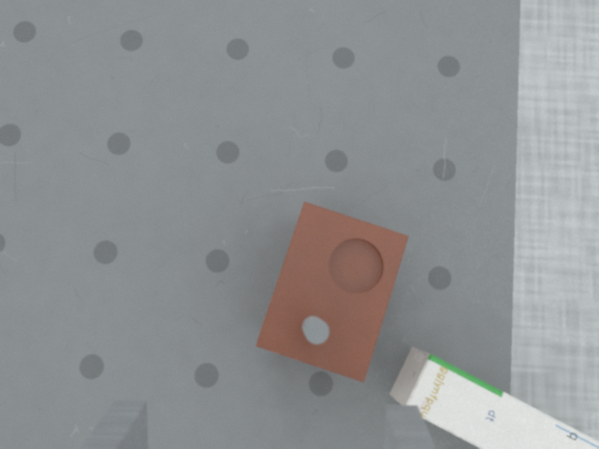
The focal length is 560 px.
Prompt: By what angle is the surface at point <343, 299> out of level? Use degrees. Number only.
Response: 0

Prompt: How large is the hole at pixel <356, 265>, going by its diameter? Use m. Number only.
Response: 0.02

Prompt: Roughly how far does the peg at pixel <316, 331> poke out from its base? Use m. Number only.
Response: 0.03

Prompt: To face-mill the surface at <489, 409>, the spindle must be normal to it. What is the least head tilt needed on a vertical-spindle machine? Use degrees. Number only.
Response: 0

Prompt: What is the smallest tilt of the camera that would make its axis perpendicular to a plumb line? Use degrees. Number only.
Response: 82

